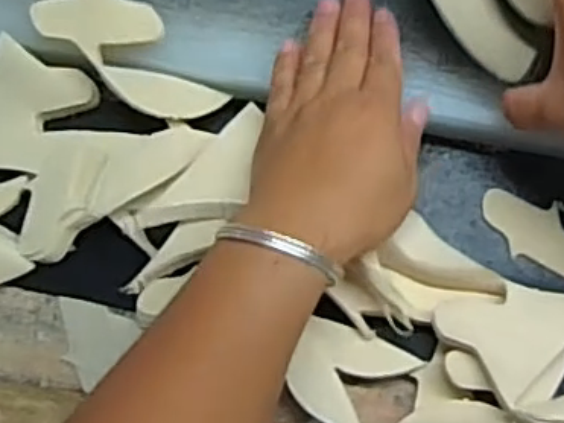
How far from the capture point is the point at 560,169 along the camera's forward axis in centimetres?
50.4

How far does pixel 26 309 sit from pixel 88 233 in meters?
0.055

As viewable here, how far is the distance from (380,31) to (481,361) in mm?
192

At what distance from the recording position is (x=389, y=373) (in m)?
0.462

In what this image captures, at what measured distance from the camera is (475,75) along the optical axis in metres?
0.488

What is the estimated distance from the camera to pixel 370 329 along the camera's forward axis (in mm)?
465

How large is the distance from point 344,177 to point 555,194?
158 millimetres

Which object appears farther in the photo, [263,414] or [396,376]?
[396,376]

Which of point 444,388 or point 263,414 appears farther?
point 444,388

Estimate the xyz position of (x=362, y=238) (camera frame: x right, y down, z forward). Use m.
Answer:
(0.040, 0.013, 0.415)

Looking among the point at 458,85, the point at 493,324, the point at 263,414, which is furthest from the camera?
the point at 458,85

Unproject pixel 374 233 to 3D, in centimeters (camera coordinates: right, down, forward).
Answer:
(4.6, 1.1, 42.1)

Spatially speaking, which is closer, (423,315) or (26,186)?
(423,315)

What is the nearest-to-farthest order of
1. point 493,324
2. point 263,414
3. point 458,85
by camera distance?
point 263,414, point 493,324, point 458,85

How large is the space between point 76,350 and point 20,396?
0.130 ft

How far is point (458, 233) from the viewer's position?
1.633 ft

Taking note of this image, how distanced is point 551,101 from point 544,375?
142 mm

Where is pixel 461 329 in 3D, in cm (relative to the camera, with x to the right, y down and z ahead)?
(9.5, 6.3, 44.3)

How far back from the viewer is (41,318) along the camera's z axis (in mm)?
500

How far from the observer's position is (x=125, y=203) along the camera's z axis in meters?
0.494

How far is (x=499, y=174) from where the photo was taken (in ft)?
1.664

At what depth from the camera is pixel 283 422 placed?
1.530 feet

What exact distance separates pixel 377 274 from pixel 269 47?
6.00 inches
